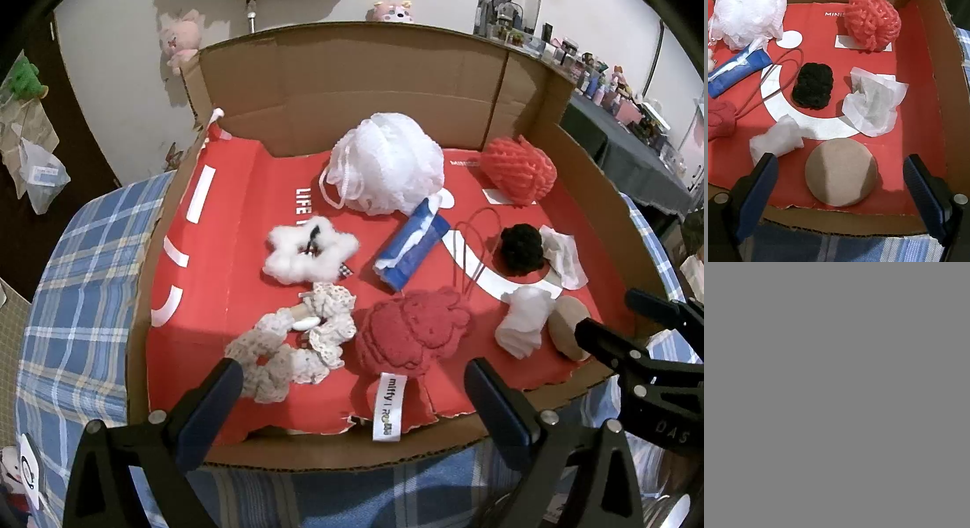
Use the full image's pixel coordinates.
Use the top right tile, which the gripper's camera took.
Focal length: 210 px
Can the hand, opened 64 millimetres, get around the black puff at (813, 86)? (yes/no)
Yes
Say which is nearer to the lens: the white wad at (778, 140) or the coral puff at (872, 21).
The white wad
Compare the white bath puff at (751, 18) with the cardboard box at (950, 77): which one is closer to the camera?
The cardboard box
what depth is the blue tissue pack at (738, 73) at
Around 190 millimetres
